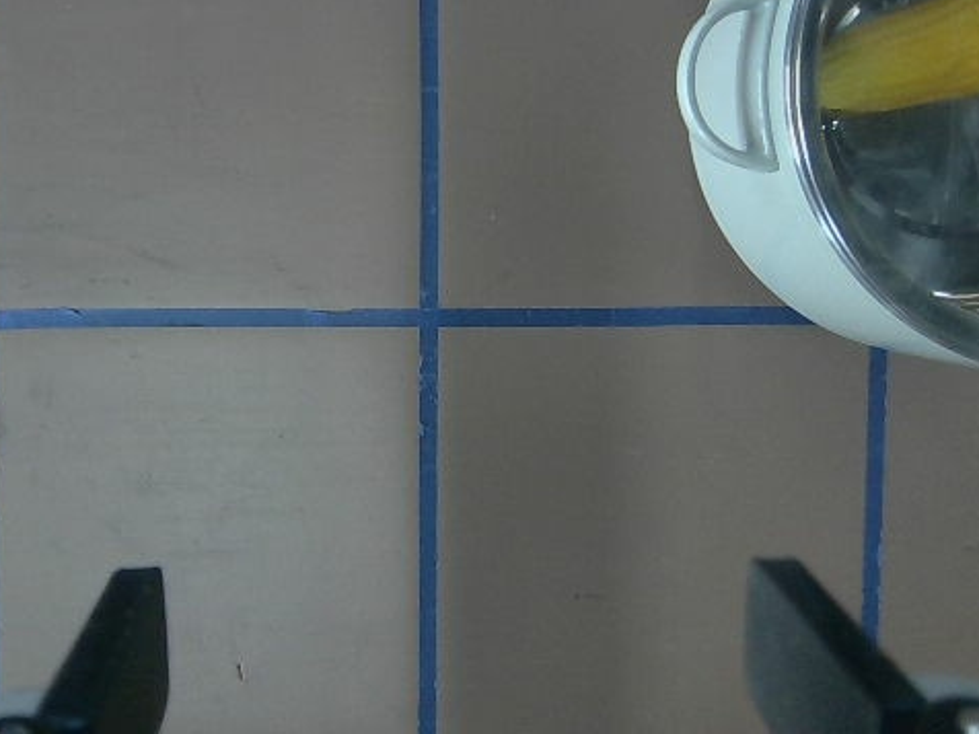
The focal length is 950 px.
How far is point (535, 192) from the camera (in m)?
0.504
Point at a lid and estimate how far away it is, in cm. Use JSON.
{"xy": [910, 23], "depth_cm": 42.0}
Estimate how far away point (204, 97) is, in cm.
50.3
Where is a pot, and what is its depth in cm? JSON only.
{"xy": [854, 54], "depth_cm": 42.3}
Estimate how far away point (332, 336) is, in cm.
50.9
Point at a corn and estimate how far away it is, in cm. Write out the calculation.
Pixel: (955, 46)
Edges: (914, 6), (938, 100)
Apparent size = √((938 - 914)² + (100 - 6)²) = 97 px
Physical size ≈ 4.3 cm
Depth = focal length × physical size / apparent size = 950 × 4.3 / 97 = 42.1 cm
